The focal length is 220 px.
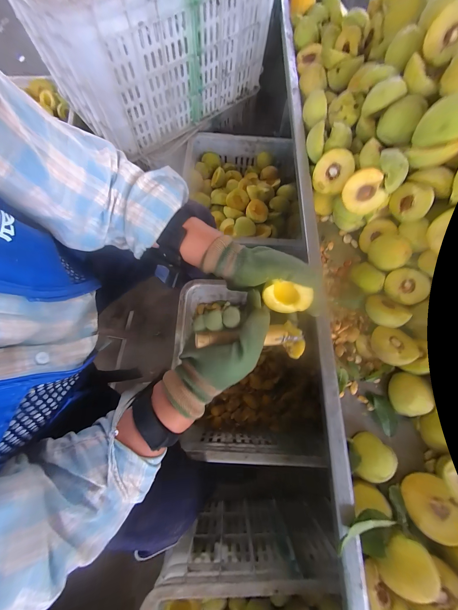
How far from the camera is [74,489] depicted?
20.0 centimetres

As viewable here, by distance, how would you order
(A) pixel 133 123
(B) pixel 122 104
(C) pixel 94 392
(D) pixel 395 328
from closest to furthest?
(D) pixel 395 328 → (C) pixel 94 392 → (B) pixel 122 104 → (A) pixel 133 123

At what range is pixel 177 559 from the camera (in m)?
0.404

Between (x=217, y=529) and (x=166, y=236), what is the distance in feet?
2.031

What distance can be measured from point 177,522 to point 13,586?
0.496ft

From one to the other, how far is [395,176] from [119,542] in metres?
0.563

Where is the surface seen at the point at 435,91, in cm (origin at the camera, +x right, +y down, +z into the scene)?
(29.5, -30.6, 30.8)

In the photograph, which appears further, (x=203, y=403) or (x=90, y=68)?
(x=90, y=68)

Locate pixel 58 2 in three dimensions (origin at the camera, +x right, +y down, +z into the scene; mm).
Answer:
(-258, -457, 326)

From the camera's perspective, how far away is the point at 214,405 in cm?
54.5

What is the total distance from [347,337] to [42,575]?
15.86 inches

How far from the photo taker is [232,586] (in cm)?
34.5

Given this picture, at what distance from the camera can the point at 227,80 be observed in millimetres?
592

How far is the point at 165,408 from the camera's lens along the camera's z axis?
226 mm

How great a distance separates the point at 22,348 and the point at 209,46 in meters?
0.720

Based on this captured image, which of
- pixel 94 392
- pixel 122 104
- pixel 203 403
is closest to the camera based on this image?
pixel 203 403

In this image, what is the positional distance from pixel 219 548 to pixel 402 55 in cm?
94.5

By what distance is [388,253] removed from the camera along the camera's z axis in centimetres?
34.3

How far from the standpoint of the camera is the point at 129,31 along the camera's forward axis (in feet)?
1.280

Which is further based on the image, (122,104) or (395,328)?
(122,104)

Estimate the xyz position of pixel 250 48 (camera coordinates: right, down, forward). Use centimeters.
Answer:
(5.8, -67.9, 57.2)

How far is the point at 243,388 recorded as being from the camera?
0.546 meters

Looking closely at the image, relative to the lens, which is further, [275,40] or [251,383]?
[275,40]
